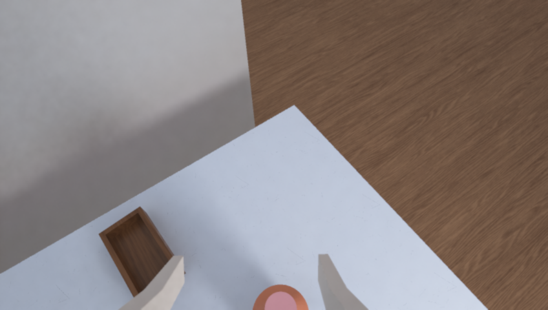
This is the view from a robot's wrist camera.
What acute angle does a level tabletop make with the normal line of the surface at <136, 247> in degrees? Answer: 90°
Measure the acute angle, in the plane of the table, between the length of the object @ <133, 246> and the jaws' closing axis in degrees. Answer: 51°
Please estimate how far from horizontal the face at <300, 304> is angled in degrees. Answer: 65°
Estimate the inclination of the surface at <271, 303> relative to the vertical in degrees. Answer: 90°
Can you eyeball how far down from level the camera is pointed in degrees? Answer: 59°
